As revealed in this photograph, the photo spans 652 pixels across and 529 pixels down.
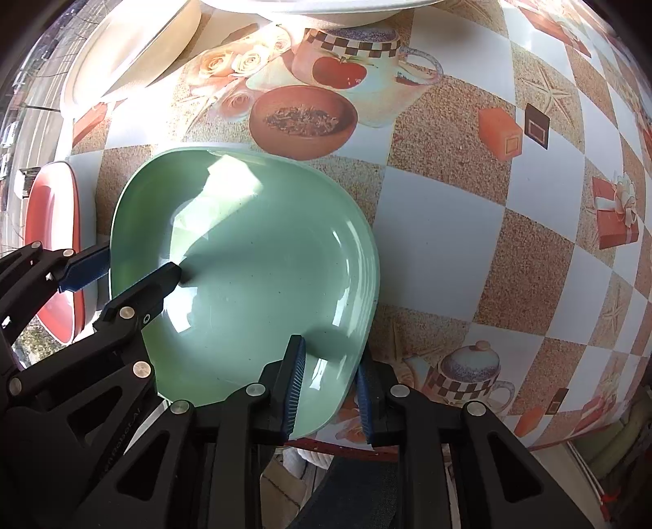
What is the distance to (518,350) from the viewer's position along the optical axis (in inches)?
4.28

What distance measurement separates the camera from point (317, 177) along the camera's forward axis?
3.57 inches

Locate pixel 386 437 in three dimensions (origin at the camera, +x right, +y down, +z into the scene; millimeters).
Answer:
(17, 46, 61)

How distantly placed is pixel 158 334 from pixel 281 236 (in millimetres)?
99

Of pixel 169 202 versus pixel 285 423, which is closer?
pixel 285 423

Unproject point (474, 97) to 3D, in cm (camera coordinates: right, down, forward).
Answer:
(7.0, -8.6, 8.2)

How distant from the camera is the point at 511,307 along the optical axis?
10.4 cm

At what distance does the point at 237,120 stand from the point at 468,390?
7.43 inches

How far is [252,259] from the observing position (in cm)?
11.4

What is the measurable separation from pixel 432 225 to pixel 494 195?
0.036 m

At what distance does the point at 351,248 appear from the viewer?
10.0 centimetres

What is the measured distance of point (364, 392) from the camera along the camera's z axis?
76 mm

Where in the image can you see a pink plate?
(53, 243)

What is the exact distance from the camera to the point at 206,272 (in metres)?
0.119

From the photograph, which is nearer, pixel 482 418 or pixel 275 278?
pixel 482 418

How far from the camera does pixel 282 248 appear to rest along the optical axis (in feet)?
0.360

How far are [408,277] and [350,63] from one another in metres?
0.105
